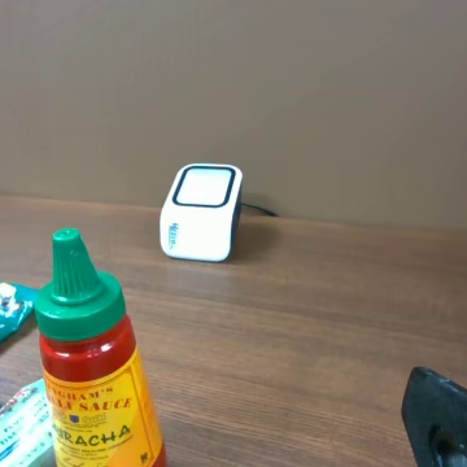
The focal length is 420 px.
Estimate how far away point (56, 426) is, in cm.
20.3
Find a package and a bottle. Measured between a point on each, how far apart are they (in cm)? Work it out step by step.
Package: pixel (18, 448), depth: about 25.4 cm
Bottle: pixel (105, 422), depth: about 19.8 cm
Gap in the image plane: about 7.8 cm
Depth gap = 25.4 - 19.8 = 5.6 cm
Total distance = sqrt(gap in the image plane^2 + depth gap^2) = sqrt(7.8^2 + 5.6^2) = 9.6 cm
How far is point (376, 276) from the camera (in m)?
0.480
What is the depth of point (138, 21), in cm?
58.0
